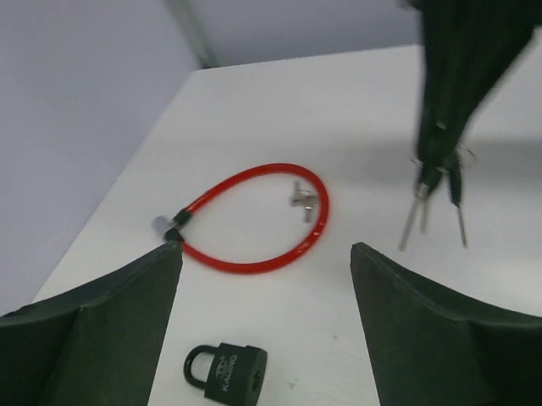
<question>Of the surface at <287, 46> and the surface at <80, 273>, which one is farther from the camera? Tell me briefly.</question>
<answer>The surface at <287, 46>, it's more distant.</answer>
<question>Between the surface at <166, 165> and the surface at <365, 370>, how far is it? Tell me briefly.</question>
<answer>The distance is about 44.8 cm.</answer>
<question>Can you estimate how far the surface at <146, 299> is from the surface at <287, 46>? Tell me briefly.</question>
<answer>Roughly 68.6 cm.</answer>
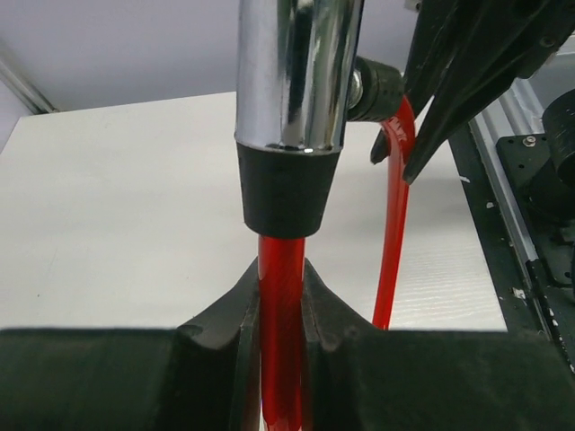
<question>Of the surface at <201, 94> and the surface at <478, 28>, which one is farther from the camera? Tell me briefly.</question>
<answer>The surface at <201, 94>, it's more distant.</answer>
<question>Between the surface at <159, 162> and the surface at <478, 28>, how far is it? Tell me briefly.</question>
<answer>The distance is about 46.8 cm.</answer>
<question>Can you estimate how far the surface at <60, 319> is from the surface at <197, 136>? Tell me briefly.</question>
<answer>Roughly 30.5 cm.</answer>
